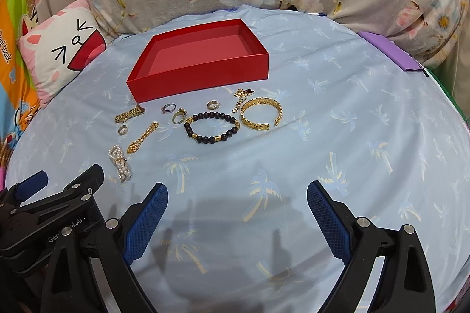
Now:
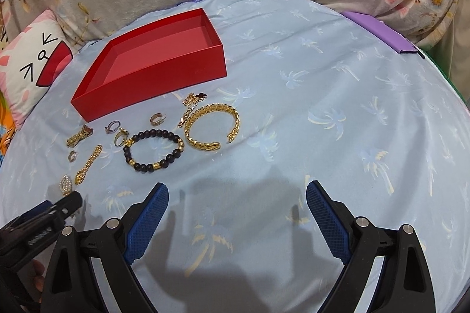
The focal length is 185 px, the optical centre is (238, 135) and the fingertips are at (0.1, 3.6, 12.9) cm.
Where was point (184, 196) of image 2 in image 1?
[242, 161]
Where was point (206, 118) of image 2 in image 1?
[255, 107]
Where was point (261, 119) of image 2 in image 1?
[297, 112]
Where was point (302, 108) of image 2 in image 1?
[326, 108]
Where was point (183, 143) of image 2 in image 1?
[239, 123]
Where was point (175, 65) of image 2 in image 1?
[226, 65]
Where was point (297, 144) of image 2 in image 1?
[323, 131]
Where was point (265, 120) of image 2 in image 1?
[300, 113]
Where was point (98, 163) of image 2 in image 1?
[155, 136]
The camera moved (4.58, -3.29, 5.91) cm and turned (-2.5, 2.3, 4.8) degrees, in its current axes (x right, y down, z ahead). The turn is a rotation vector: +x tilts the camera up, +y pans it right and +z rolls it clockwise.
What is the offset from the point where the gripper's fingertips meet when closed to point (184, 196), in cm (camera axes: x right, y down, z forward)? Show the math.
Same point in image 1: (242, 161)
Lens distortion: too large to triangulate
Estimated depth ≈ 14.9 cm
Right of the camera ≈ -4.6 cm
Down from the camera ≈ 5.3 cm
From the fingertips = (right, down, depth) - fingertips = (-4.6, 5.3, 14.9) - (0.1, 3.6, 12.9) = (-4.7, 1.7, 2.0) cm
Between the fingers? no
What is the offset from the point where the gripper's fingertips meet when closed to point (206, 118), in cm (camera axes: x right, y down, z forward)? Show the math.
Same point in image 1: (255, 107)
Lens distortion: small
Without the rotation = (255, 107) rotated by (2.5, -2.3, -4.8) degrees = (245, 98)
Shift in x = 245 - 206 = 39 px
Pixels from centre = 245 - 238 = 7 px
Depth = (focal length · move right - pixels from centre · move ahead) / shift = (185 · 4.58 - 7 · 5.91) / 39 = (847.3 - 41.37) / 39 = 805.93 / 39 = 20.7 cm
Right of the camera = (x - centre x) · depth / focal length = (206 - 238) · 20.7 / 185 = -3.6 cm
Down from the camera = (y - centre y) · depth / focal length = (118 - 135) · 20.7 / 185 = -1.9 cm
From the fingertips = (right, down, depth) - fingertips = (-3.6, -1.9, 20.7) - (0.1, 3.6, 12.9) = (-3.7, -5.5, 7.8) cm
Between the fingers? no
